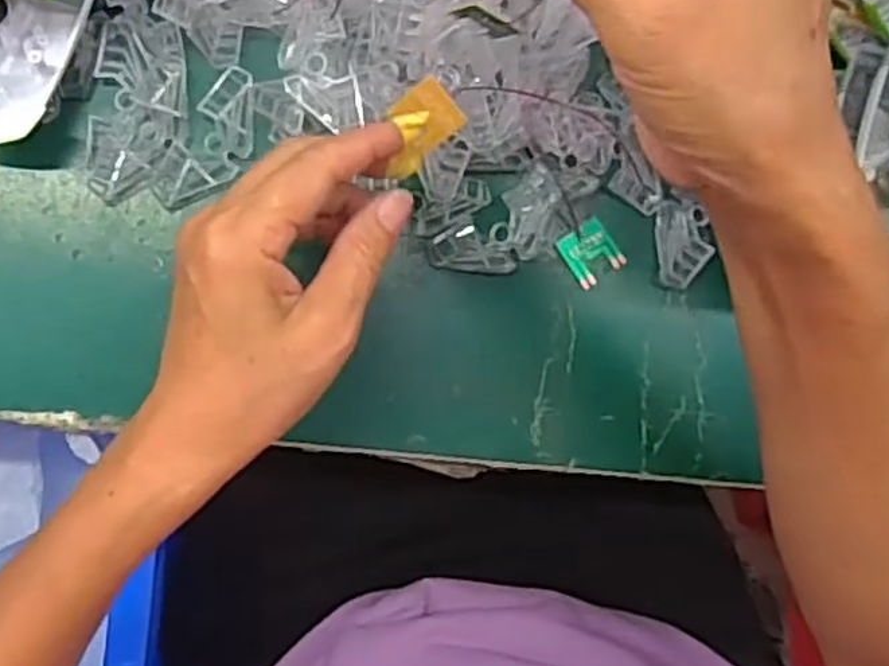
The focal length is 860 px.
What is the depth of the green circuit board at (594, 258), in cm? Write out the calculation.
Edges: (561, 236), (595, 286)
True span ≈ 2.8 cm
Span in pixels = √((595 − 561)² + (286 − 236)²) = 60 px
Distance = focal length × true span ÷ span in pixels = 860 × 2.8 ÷ 60 = 40.1 cm
